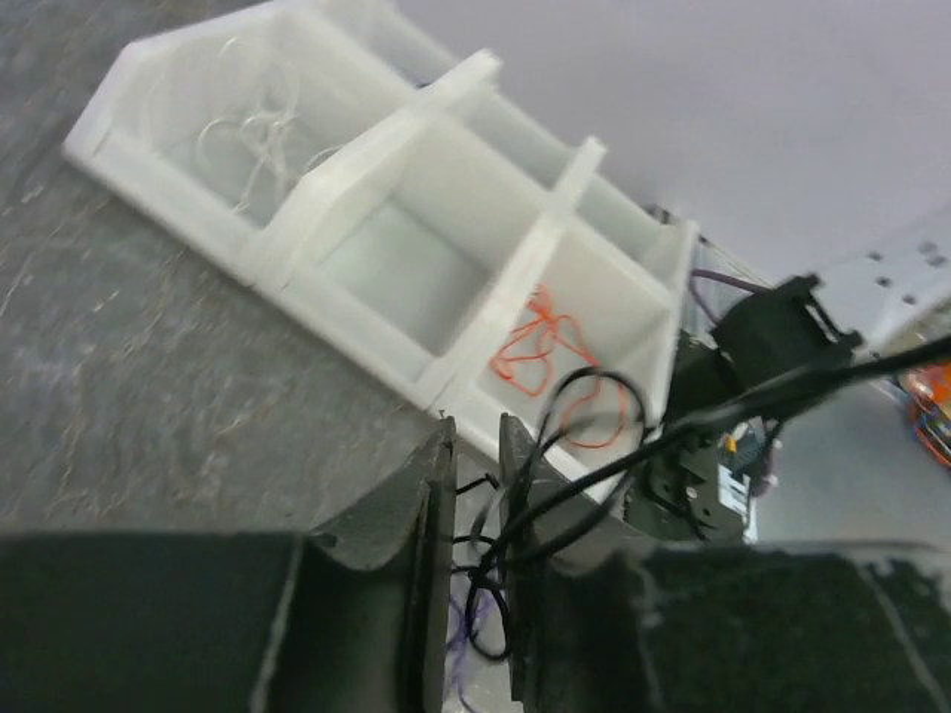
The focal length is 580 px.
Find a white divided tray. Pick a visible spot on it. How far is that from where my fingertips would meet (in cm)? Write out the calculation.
Where the fingertips would meet: pixel (475, 434), depth ≈ 14.9 cm
White divided tray: pixel (351, 170), depth ≈ 33.5 cm
Ahead = object depth − fingertip depth = 33.5 − 14.9 = 18.6 cm
Right of the fingertips ≈ -7.5 cm
Down from the fingertips ≈ -12.8 cm
Distance = √(ahead² + right² + down²) = √(18.6² + (-7.5)² + (-12.8)²) = 23.8 cm
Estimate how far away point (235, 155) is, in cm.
40.0
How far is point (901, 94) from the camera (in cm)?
56.3
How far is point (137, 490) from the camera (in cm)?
26.5
